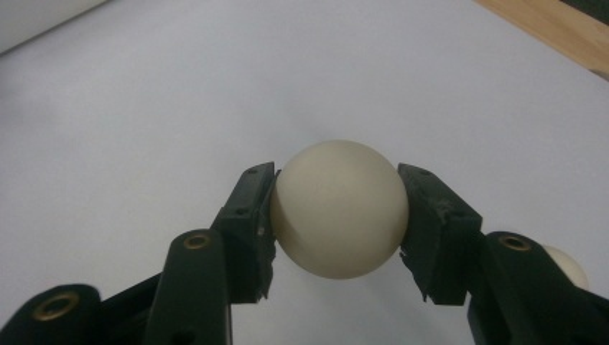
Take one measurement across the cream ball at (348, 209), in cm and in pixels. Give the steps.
Real size ≈ 3.7 cm
Opposite edges: (272, 209), (408, 209)
Apparent size = 408 - 272 = 136 px
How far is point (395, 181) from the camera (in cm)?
8.3
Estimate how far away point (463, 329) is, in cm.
19.2
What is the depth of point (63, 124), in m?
0.240
